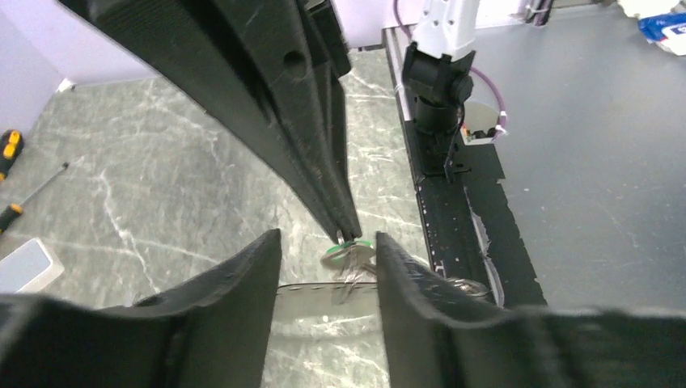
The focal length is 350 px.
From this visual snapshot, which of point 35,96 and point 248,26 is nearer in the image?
point 248,26

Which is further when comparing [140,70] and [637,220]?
[140,70]

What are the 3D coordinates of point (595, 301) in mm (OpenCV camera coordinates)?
(287, 119, 391)

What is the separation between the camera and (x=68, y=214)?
544mm

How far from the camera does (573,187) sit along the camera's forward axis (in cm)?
47.3

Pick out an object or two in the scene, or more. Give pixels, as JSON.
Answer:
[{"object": "keyring", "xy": [338, 258]}]

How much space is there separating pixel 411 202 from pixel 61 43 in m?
0.776

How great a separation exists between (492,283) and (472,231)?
0.231 feet

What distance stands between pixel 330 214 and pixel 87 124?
2.360 feet

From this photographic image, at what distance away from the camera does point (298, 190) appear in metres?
0.141

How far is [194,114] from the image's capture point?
644 millimetres

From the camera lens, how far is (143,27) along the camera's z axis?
95 mm

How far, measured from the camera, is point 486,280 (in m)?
0.417

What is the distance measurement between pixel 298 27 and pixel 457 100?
0.387m

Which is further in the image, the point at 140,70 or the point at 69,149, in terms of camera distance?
the point at 140,70

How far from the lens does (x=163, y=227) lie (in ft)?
1.677

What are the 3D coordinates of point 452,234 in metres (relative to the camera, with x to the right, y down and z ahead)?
(0.144, 0.049, 0.454)

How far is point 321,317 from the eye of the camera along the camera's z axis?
0.416 m
